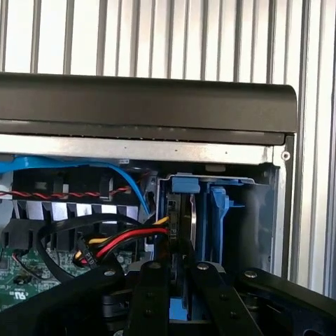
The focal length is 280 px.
Q1. Looking at this photo, is the spot at pixel (219, 325) or the disk at (180, 217) farther from where the picture was taken?
A1. the disk at (180, 217)

Q2. Estimate the real-world distance between the disk at (180, 217) and the spot at pixel (219, 325).
A2. 10.4 cm

Q3. How far away does the spot at pixel (228, 315) sit from the point where this was shot?
A3. 7.3 cm

